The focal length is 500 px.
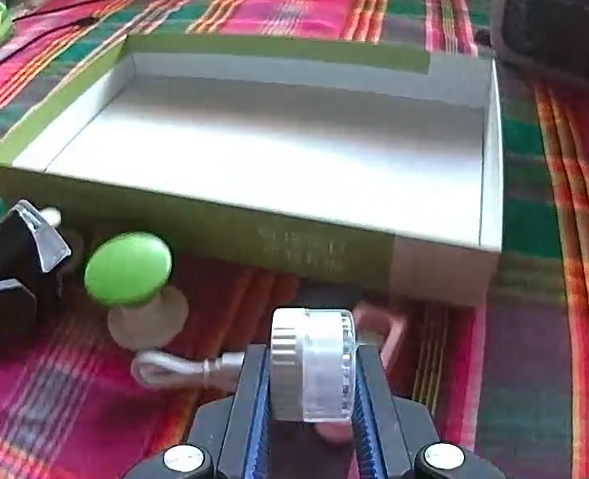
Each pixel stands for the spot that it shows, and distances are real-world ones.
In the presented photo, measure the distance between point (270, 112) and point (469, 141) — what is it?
0.378 ft

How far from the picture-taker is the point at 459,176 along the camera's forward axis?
240 mm

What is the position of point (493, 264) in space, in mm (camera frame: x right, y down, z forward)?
(70, 9, 168)

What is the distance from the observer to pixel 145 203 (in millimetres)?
201

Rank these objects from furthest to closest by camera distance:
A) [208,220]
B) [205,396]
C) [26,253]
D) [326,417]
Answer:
[208,220] → [205,396] → [26,253] → [326,417]

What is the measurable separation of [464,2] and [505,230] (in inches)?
12.37

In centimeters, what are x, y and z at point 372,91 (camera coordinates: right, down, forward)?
(4.7, -9.0, 29.3)

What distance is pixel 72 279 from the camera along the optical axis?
0.692ft

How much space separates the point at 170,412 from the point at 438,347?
100 mm

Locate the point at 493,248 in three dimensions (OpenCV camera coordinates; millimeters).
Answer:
(68, 3, 164)

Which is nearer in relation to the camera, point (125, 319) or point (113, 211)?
point (125, 319)

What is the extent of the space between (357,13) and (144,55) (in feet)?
0.622

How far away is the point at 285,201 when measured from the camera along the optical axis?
236 mm

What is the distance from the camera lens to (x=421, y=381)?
0.170 metres

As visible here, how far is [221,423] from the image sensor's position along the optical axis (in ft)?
0.306

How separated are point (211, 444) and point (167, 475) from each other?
13 mm

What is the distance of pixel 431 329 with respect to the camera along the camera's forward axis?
0.184 metres

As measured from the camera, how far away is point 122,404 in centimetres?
16.9

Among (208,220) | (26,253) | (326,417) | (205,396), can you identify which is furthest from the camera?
(208,220)

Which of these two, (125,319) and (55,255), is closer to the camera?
(55,255)

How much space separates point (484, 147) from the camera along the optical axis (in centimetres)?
25.5

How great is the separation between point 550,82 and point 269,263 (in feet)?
0.814

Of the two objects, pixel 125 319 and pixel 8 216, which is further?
pixel 125 319
